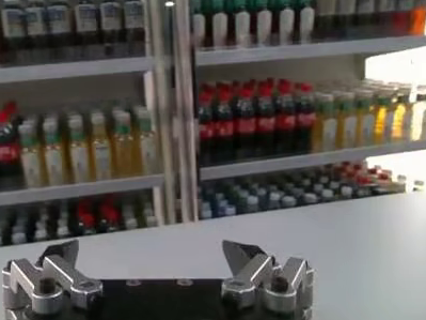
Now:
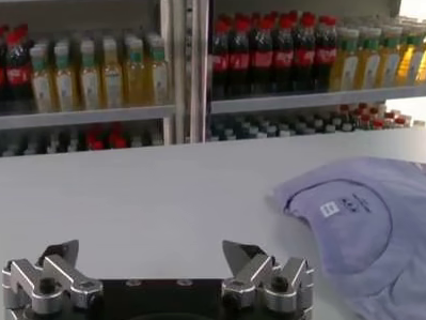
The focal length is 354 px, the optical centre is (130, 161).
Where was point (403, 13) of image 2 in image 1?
[368, 76]
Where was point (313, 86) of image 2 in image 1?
[297, 148]
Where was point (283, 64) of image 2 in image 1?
[266, 129]
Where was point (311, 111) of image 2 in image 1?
[297, 171]
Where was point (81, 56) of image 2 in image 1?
[70, 130]
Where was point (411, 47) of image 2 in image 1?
[383, 108]
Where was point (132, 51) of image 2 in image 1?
[120, 124]
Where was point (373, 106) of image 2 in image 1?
[355, 163]
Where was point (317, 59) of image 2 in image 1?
[298, 122]
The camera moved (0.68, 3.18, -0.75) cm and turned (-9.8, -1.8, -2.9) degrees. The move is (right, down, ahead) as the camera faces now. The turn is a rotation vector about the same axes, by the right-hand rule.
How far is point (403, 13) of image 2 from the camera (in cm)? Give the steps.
In image 1: (368, 76)
Lens distortion: small
Without the rotation = (368, 76) rotated by (9.8, 1.8, 2.9) degrees = (405, 20)
Disparity in y = 20 - 13 = 7 px, too small to triangulate
Depth by eye ≈ 141.1 cm
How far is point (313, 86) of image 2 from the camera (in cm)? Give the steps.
In image 1: (297, 148)
Lens distortion: small
Without the rotation = (297, 148) rotated by (9.8, 1.8, 2.9) degrees = (316, 95)
Disparity in y = 95 - 86 = 9 px, too small to triangulate
Depth by eye ≈ 116.3 cm
